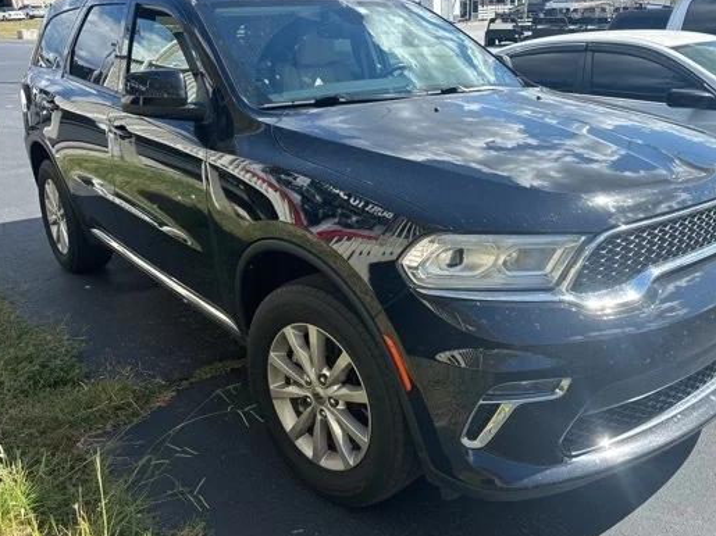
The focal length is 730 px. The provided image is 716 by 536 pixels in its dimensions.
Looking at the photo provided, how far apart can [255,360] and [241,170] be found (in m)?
0.77

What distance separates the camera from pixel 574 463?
2.22 meters

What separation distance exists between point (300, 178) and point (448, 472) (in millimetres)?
1123

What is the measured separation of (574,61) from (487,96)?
3.01 metres

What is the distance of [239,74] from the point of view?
3131mm

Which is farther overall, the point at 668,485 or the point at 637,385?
the point at 668,485

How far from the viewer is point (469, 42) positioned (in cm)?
428

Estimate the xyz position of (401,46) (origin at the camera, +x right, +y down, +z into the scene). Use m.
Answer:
(0.22, -1.15, 3.75)

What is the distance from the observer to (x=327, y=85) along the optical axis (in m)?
3.31

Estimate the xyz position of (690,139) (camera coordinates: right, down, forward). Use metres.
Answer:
(1.33, -0.51, 2.85)

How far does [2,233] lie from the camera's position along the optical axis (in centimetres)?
643

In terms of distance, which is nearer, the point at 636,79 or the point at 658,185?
the point at 658,185

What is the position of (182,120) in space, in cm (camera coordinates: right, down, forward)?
(-77, -65, 322)

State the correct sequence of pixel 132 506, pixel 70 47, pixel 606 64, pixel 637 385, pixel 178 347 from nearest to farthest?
1. pixel 637 385
2. pixel 132 506
3. pixel 178 347
4. pixel 70 47
5. pixel 606 64

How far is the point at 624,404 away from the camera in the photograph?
2318mm

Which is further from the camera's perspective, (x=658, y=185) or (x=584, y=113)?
(x=584, y=113)

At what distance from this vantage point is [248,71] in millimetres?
3168

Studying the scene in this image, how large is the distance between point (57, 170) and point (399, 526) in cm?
362

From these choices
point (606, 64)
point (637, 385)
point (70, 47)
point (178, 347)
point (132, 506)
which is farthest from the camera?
point (606, 64)

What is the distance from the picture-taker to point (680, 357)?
2319 millimetres

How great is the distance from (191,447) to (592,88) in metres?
4.44

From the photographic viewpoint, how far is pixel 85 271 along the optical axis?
5297 millimetres

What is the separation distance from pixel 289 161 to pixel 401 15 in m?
1.82
